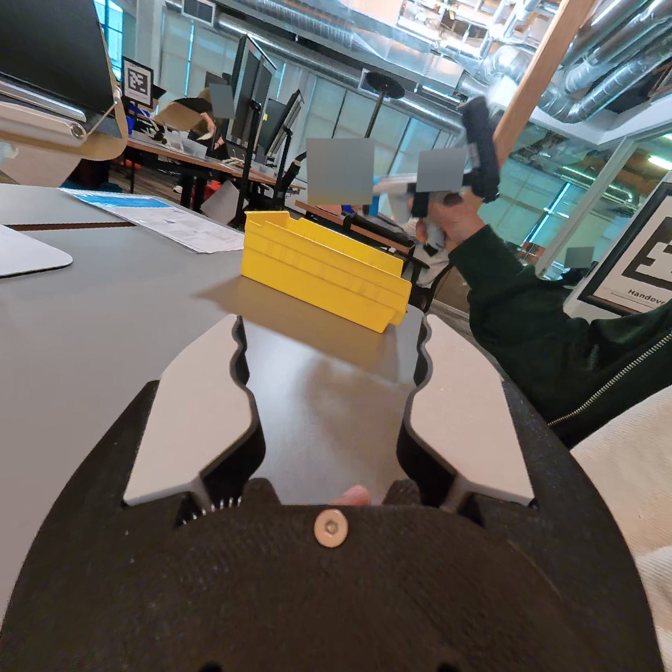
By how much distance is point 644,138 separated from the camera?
2.74 metres

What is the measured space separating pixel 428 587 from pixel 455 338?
8.0cm

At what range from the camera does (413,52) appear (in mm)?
4007

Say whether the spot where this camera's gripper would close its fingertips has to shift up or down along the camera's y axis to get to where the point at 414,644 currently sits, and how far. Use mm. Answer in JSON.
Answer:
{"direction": "down", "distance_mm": 51}

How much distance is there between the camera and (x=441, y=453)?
0.218 feet

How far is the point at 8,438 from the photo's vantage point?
0.513 feet

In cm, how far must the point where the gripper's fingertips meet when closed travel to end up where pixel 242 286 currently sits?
34.3

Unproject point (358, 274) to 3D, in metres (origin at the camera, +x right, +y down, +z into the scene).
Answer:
(0.036, -0.096, 0.441)

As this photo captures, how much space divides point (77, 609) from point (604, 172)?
179.55 inches

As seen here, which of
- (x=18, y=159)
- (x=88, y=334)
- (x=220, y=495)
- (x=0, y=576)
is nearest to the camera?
(x=220, y=495)

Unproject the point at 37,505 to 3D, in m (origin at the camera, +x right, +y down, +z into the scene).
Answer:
(-0.145, 0.082, 0.137)

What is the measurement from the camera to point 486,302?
0.43 meters

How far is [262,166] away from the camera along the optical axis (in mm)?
4417

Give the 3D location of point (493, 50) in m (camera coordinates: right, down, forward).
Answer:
(1.832, -3.317, 3.276)

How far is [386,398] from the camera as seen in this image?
32.6 centimetres

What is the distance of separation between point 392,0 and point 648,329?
5.03 metres

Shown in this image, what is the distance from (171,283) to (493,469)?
410 mm

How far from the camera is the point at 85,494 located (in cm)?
5.9

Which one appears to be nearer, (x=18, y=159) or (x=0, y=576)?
(x=0, y=576)

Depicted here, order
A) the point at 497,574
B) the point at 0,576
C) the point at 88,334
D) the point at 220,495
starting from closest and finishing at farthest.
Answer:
1. the point at 497,574
2. the point at 220,495
3. the point at 0,576
4. the point at 88,334

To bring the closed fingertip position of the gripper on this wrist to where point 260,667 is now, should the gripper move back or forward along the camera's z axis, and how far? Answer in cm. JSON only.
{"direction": "back", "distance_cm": 10.8}

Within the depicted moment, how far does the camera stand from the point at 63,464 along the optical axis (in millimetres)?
155

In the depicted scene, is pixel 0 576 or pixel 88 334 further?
pixel 88 334

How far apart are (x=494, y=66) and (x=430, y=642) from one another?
4.61 metres

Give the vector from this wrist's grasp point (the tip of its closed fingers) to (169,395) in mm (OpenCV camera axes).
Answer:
(-47, 27, -62)

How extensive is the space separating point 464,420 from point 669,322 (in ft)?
1.43

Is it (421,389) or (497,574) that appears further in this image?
(421,389)
